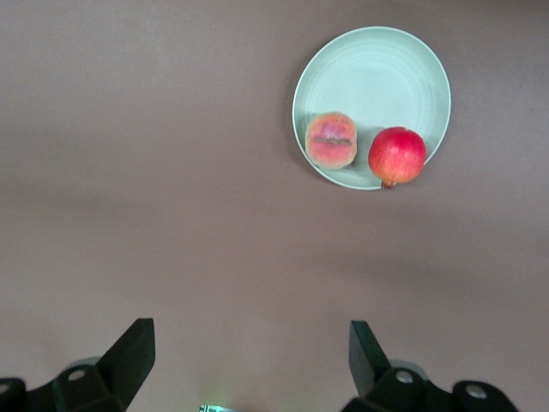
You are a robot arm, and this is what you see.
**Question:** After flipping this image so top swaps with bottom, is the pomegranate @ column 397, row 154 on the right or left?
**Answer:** Right.

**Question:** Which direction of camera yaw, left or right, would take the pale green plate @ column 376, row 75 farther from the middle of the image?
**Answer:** Left.

